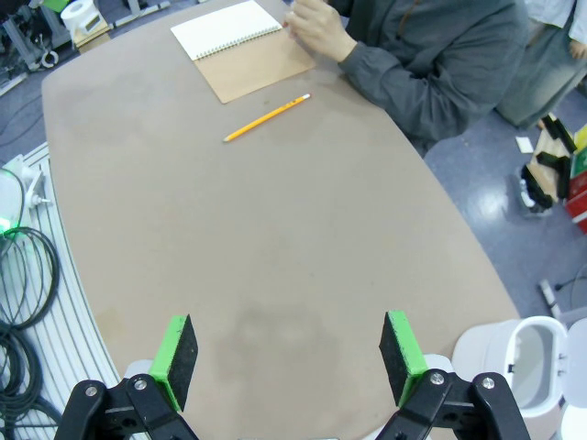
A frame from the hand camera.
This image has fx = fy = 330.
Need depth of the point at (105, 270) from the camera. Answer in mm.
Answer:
442 millimeters.
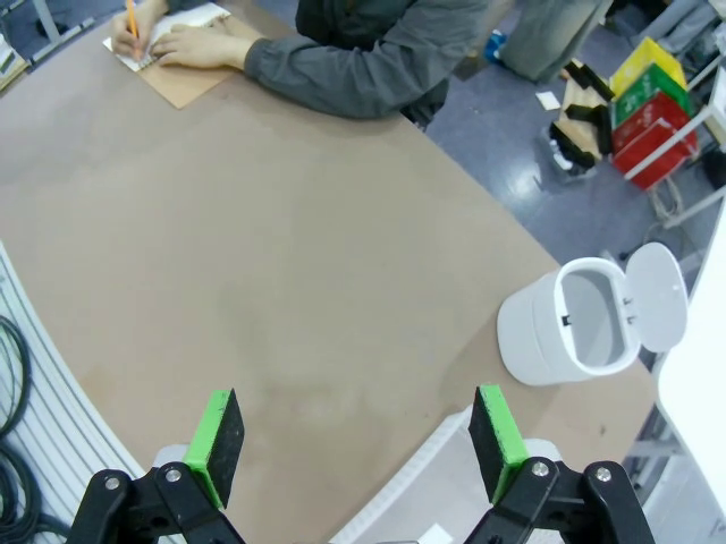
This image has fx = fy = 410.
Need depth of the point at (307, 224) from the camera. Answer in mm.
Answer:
518 millimeters.
